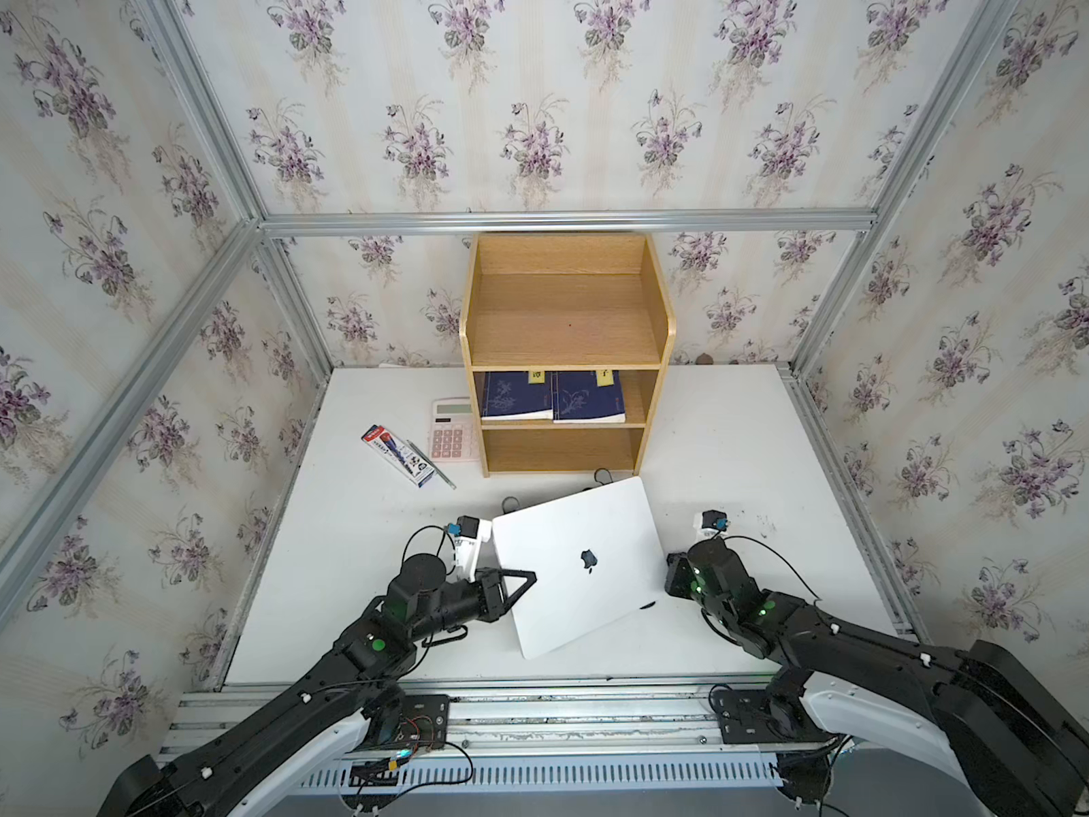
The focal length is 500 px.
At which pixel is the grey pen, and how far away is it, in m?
(412, 445), 1.075 m
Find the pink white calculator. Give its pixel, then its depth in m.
(452, 430), 1.081 m
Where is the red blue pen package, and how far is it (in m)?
(408, 463), 1.030 m
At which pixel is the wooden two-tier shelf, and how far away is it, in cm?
(566, 347), 80.2 cm
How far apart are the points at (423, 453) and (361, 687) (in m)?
0.547
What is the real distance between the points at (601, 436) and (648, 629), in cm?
39.3
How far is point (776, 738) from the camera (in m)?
0.732
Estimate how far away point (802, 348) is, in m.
1.227
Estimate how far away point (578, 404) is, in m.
0.920
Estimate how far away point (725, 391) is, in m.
1.197
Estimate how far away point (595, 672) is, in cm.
79.6
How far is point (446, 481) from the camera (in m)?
1.021
